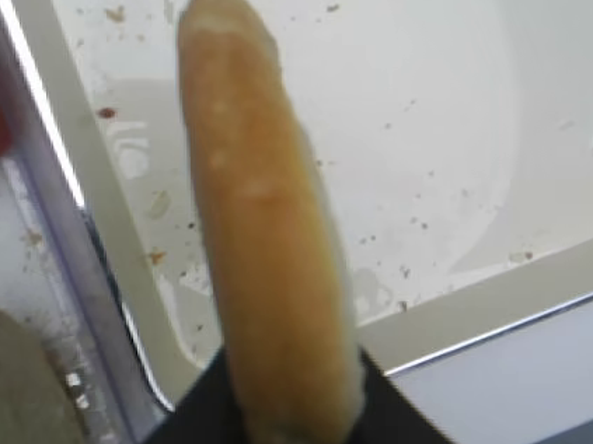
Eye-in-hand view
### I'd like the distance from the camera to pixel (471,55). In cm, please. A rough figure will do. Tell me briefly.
Approximately 24cm.

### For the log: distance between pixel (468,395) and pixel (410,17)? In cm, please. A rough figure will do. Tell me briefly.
Roughly 14cm in a straight line.

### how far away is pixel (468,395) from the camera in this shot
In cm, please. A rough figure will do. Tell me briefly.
Depth: 26cm.

